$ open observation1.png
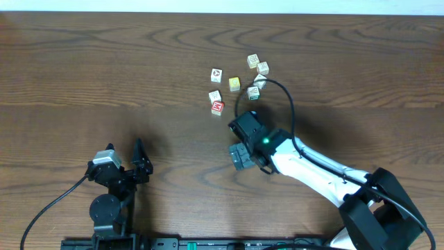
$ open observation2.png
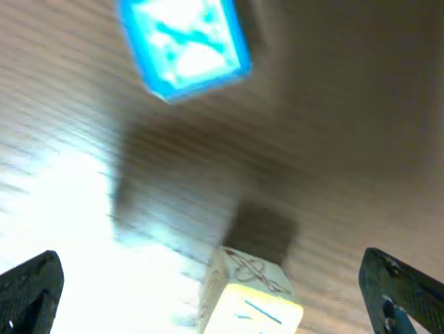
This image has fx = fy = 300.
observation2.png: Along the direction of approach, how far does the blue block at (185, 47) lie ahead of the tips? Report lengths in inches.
0.8 inches ahead.
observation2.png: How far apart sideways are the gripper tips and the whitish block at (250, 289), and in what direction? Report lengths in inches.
Probably 0.6 inches right.
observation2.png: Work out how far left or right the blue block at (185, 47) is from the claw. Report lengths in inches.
Just about 0.2 inches left.
